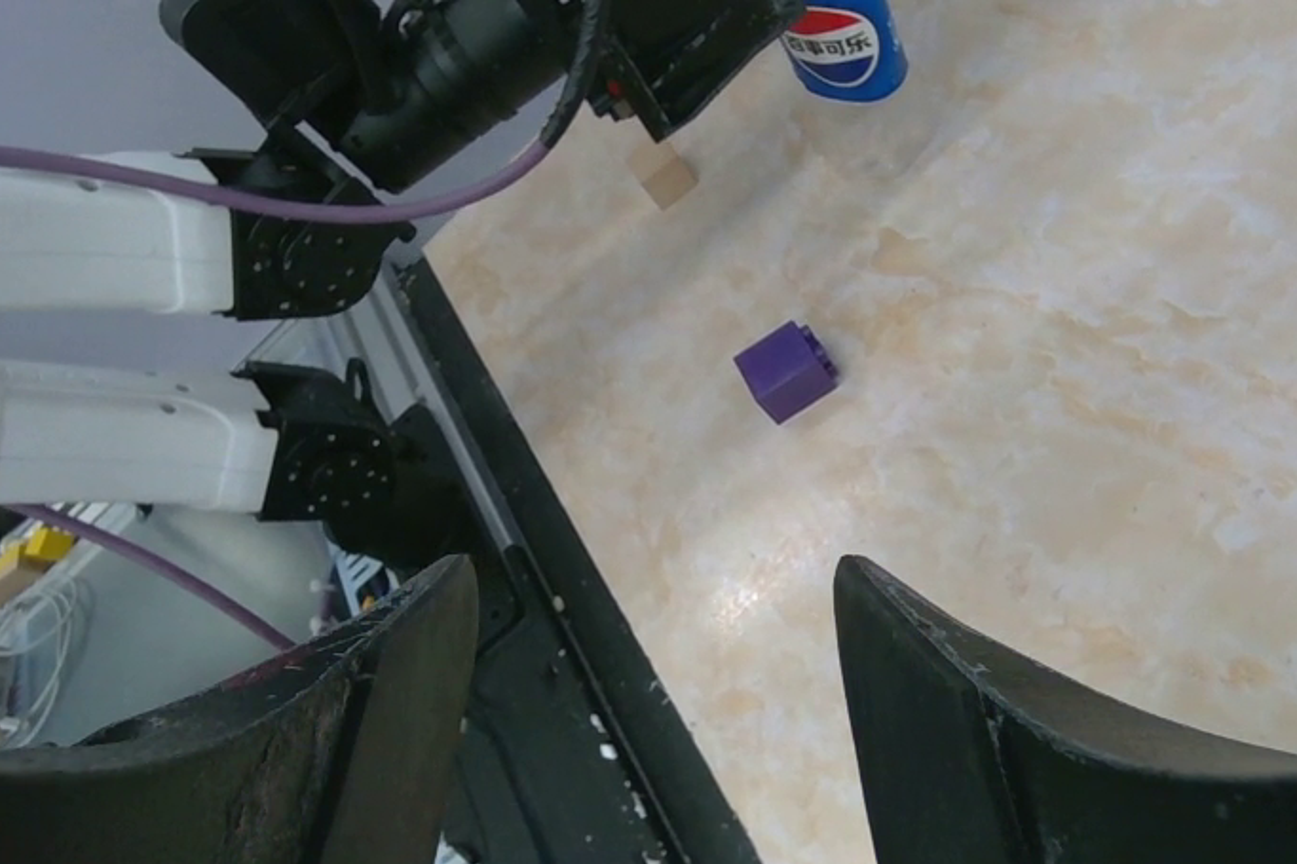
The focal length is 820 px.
Were the bottle seen at (864, 122) swapped with the wooden block seen at (663, 171), would the bottle seen at (864, 122) move toward the left side of the frame? -> Yes
Between the claim that the bottle seen at (864, 122) is further left than the wooden block seen at (663, 171) and the claim that the wooden block seen at (663, 171) is further left than the bottle seen at (864, 122), which is correct, the first claim or the second claim? -> The second claim
Scanning this photo from bottom to top, which of the purple cube seen at (787, 369) or the wooden block seen at (663, 171) do you reach last? -> The wooden block
